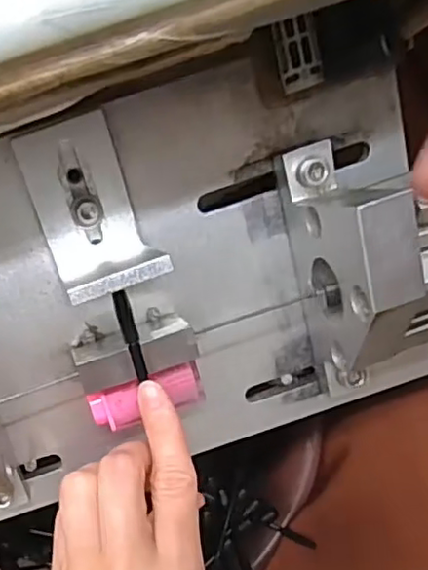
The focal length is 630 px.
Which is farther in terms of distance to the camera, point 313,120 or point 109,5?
point 313,120

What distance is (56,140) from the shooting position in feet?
0.843

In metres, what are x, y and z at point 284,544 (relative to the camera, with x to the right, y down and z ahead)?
(0.055, 0.196, 0.467)

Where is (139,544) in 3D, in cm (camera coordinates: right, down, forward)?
(-2.6, 9.2, 21.2)

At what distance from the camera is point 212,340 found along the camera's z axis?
0.294 meters

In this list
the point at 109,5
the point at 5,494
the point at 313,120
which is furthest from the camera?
the point at 313,120

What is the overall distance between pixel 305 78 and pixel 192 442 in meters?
0.157

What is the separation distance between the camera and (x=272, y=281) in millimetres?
296

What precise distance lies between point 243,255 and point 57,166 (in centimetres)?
8.8

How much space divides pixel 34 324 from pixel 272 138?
126mm

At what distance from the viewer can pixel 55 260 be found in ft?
0.862

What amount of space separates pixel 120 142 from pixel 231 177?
0.049m

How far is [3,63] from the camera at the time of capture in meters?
0.179

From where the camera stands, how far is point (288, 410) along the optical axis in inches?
12.06

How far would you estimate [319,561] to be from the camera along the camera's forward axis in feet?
1.499

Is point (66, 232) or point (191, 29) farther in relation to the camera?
point (66, 232)

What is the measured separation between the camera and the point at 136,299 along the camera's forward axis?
0.918 feet

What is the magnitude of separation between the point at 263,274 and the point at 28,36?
0.497ft

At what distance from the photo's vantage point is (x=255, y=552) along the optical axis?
18.33 inches

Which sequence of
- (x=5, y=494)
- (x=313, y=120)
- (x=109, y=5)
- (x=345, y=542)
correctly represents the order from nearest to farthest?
(x=109, y=5) < (x=5, y=494) < (x=313, y=120) < (x=345, y=542)

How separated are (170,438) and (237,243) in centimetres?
9.4

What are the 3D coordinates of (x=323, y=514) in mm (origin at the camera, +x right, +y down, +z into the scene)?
(82, 172, 468)

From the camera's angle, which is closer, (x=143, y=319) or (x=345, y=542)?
(x=143, y=319)
